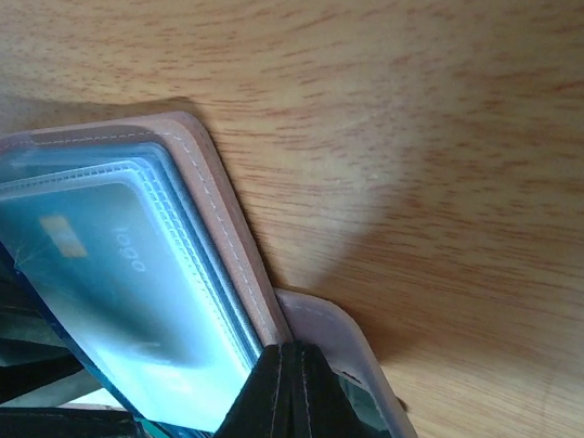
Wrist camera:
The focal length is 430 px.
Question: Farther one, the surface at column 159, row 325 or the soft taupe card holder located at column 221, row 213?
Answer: surface at column 159, row 325

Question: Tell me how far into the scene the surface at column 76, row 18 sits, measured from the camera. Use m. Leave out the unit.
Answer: 0.071

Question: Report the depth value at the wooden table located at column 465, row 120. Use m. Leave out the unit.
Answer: 0.047

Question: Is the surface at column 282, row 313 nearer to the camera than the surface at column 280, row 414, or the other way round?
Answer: surface at column 280, row 414

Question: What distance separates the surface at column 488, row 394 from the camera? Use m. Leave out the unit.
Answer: 0.076

